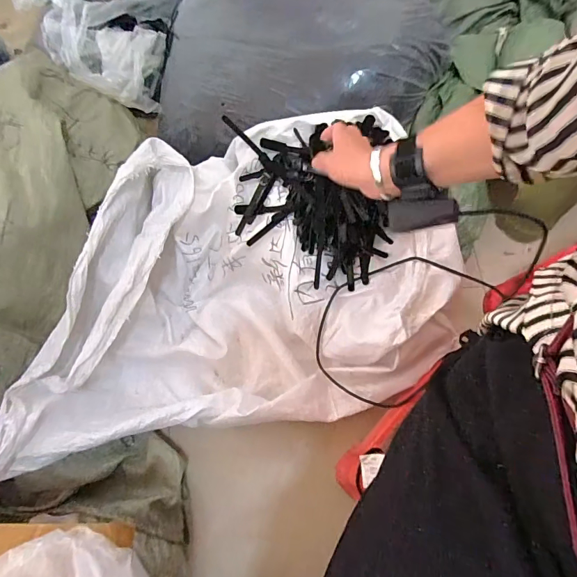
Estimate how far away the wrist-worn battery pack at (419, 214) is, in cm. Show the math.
Edge pixels: (387, 216), (459, 212)
Actual size ≈ 7.9 cm
Size in pixels = √((459 - 387)² + (216 - 212)²) = 72 px
Focal length ≈ 400 px
Distance = focal length × actual size / size in pixels = 400 × 7.9 / 72 = 43.9 cm
